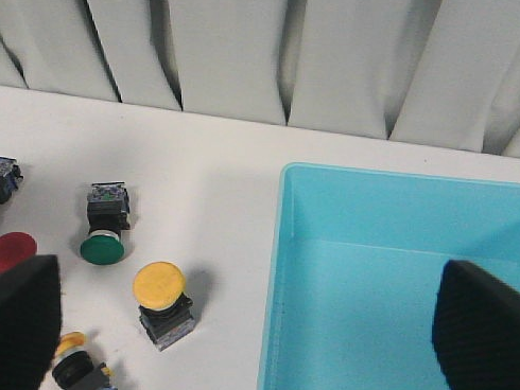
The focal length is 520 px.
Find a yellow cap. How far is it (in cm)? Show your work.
Position in the image: (160, 281)
Endpoints: (138, 301), (178, 269)
Span in the image = √((178 − 138)² + (301 − 269)²) = 51 px
True span ≈ 3.7 cm
Depth = focal length × true span / span in the image = 520 × 3.7 / 51 = 37.7 cm
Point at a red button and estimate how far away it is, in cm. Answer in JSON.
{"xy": [14, 247], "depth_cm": 41.5}
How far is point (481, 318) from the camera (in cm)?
9.8
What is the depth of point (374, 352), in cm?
43.7
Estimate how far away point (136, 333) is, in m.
0.45
